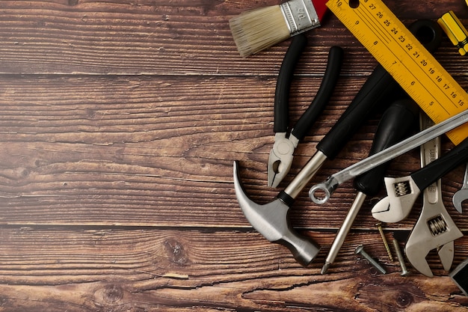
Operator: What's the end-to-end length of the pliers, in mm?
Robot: approximately 143 mm
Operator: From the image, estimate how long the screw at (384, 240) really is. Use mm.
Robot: approximately 38 mm
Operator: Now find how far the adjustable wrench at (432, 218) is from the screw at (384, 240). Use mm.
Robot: approximately 48 mm
